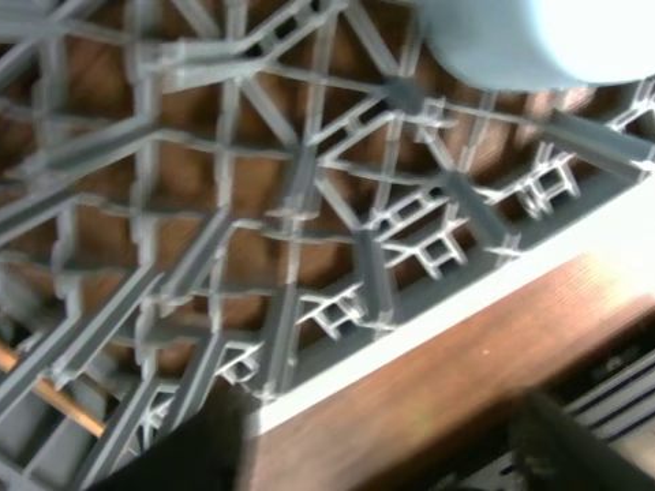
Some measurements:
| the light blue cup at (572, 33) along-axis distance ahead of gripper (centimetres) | 5 |
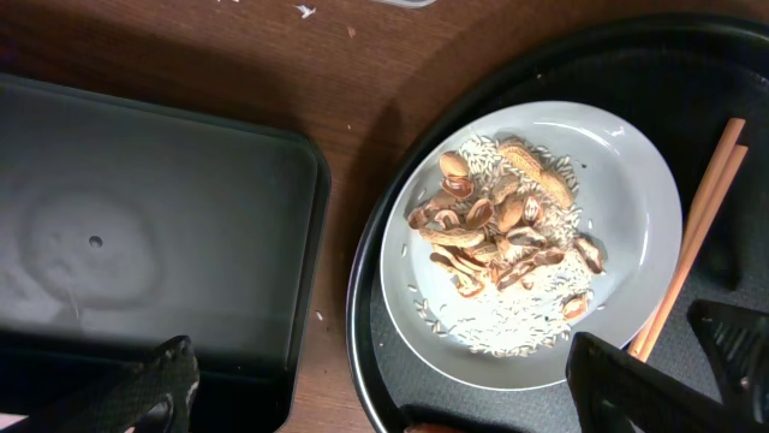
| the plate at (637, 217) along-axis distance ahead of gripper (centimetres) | 15 |
